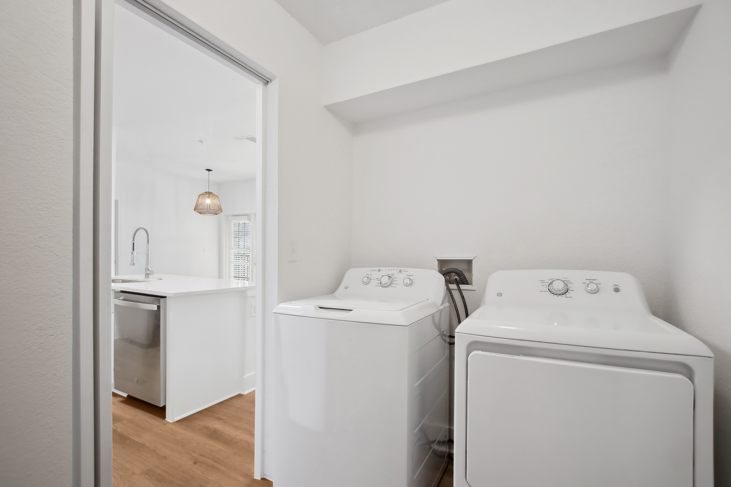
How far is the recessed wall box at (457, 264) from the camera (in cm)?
193.3
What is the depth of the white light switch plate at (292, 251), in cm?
171.1
